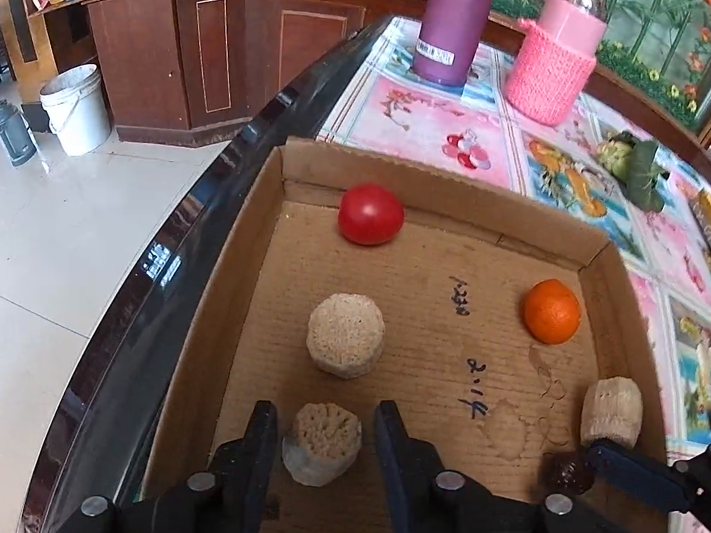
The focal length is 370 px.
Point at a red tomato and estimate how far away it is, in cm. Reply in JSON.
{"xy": [370, 214], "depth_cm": 16.6}
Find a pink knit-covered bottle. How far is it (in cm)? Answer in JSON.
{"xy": [560, 58], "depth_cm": 23.3}
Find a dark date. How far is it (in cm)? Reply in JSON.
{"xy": [569, 474], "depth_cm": 12.3}
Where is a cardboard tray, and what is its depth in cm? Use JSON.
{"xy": [447, 296], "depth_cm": 17.3}
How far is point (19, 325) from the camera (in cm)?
90.1
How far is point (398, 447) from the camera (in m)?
0.09
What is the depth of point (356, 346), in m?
0.13
